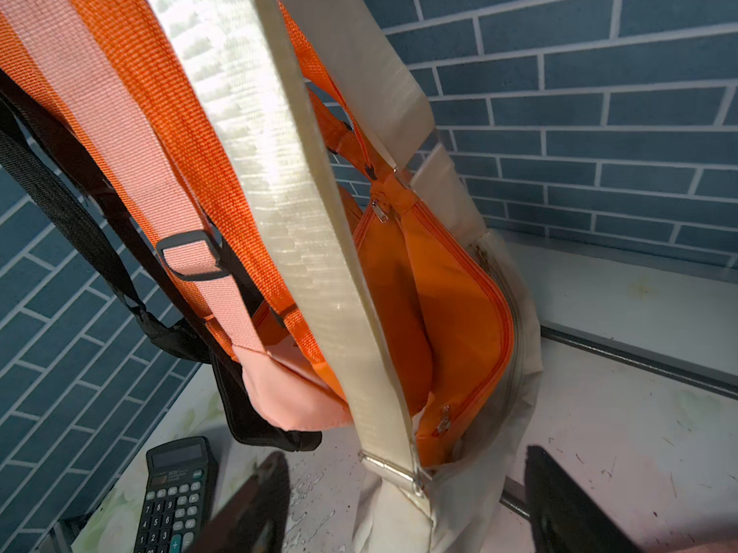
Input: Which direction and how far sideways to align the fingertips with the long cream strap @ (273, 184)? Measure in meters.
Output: 0.035 meters left
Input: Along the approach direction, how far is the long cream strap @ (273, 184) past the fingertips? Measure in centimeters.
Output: 3.0 centimeters
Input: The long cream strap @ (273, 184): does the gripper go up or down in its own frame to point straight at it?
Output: up
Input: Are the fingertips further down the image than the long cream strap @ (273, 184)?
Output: yes
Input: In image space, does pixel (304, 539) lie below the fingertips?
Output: yes
